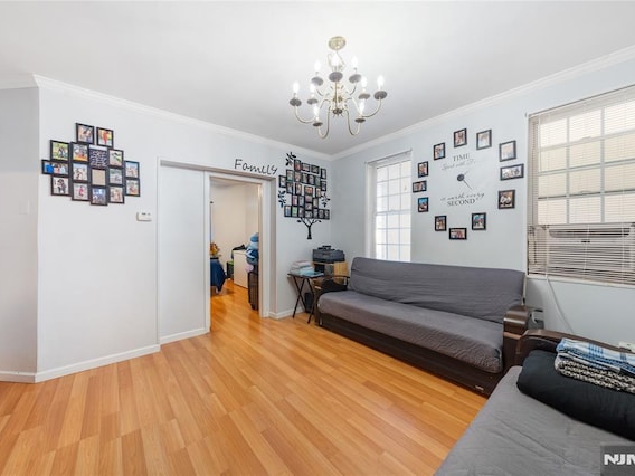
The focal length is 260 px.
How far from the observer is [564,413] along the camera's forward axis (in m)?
1.24

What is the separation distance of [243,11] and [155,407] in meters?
2.74

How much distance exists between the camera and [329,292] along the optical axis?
363 cm

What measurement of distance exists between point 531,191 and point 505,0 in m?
1.60

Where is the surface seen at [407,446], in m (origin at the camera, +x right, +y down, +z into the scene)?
(0.54, 1.25, 1.60)

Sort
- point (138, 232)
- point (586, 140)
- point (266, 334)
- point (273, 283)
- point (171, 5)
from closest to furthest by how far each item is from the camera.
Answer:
point (171, 5) < point (586, 140) < point (138, 232) < point (266, 334) < point (273, 283)

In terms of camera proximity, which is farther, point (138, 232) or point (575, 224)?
point (138, 232)

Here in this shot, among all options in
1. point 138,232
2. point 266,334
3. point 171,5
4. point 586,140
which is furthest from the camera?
point 266,334

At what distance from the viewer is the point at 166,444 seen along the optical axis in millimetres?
1595

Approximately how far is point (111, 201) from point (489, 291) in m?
3.76

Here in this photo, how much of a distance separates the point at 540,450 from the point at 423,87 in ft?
8.65

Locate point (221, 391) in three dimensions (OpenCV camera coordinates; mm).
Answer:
(-768, 1231, 2113)

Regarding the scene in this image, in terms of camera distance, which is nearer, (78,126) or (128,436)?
(128,436)

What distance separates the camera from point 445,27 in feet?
5.76

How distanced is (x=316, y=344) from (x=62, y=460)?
2.09 metres

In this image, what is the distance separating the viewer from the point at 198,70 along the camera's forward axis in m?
2.18

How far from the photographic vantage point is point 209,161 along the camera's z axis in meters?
3.20

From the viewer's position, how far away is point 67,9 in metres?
1.58

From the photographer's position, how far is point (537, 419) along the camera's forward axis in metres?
1.19

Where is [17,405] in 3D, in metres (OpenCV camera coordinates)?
(-2.22, 1.24, 1.93)

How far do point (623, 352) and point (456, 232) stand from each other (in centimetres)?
166

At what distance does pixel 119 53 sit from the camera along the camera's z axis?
1957 millimetres
